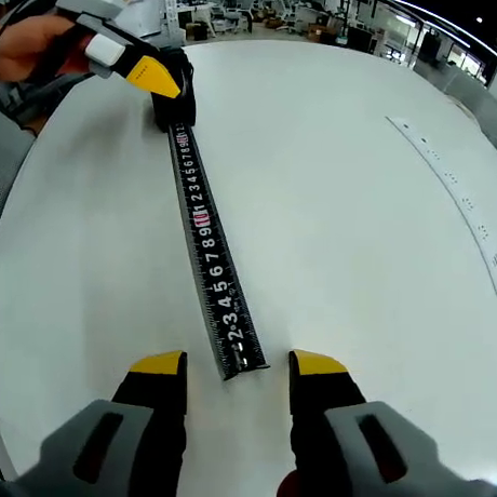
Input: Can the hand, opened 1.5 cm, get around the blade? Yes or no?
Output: no
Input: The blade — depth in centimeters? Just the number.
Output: 14.2
